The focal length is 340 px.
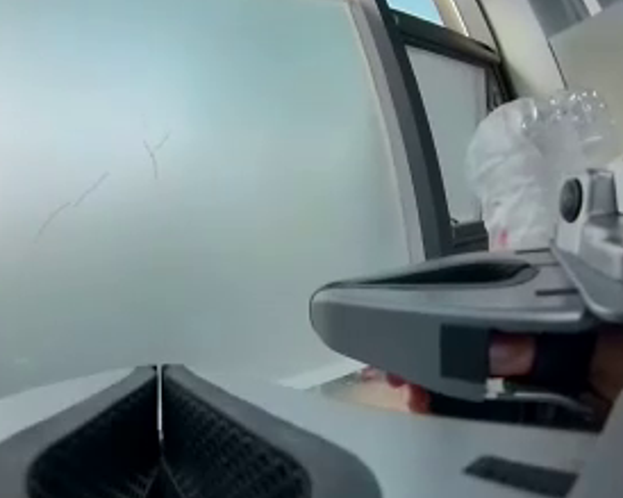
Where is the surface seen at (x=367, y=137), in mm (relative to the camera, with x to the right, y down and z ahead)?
(190, -347, 1135)

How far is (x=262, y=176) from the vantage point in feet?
2.904

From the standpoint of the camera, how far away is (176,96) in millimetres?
748

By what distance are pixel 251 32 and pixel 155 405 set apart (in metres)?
1.052

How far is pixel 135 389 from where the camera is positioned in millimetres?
89

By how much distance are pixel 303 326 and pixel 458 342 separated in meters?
0.852

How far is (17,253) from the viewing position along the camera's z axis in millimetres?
517

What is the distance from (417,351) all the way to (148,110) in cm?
79.4

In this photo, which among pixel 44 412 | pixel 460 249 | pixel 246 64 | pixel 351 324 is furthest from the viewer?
pixel 460 249

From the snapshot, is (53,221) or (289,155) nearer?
(53,221)

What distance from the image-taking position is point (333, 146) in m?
1.041

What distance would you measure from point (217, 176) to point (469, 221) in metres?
0.943

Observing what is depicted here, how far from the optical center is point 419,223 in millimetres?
1164

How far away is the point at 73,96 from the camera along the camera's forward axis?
0.592 metres

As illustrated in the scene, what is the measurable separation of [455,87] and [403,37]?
36.4 centimetres

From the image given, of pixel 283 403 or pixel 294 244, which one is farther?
pixel 294 244

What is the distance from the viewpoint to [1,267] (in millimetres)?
495

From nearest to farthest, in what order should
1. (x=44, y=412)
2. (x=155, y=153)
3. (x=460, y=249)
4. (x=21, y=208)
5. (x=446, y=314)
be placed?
(x=44, y=412), (x=446, y=314), (x=21, y=208), (x=155, y=153), (x=460, y=249)

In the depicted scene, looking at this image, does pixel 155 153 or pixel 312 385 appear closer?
pixel 155 153

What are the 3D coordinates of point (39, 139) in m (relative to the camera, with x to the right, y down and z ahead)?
(-0.557, -0.231, 0.545)

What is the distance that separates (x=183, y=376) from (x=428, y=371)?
77 millimetres

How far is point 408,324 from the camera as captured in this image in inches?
4.75

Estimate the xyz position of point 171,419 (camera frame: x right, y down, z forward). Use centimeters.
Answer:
(-3.9, 5.4, 9.7)
